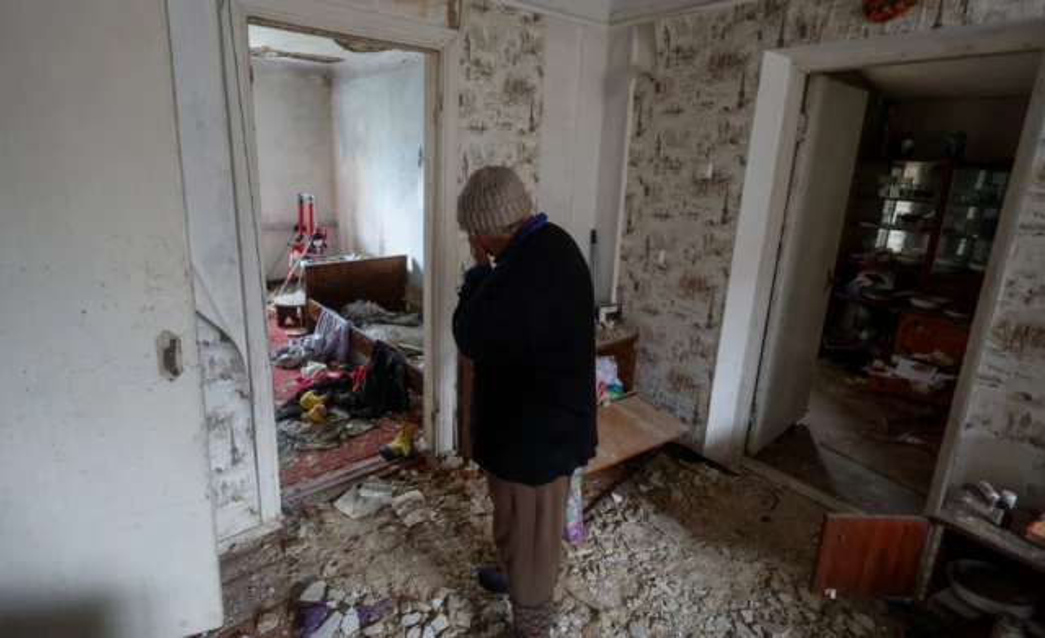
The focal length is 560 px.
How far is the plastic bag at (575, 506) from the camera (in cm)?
233.0
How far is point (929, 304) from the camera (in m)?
4.26
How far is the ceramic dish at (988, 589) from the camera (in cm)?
190.1
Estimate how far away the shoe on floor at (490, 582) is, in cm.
209.0
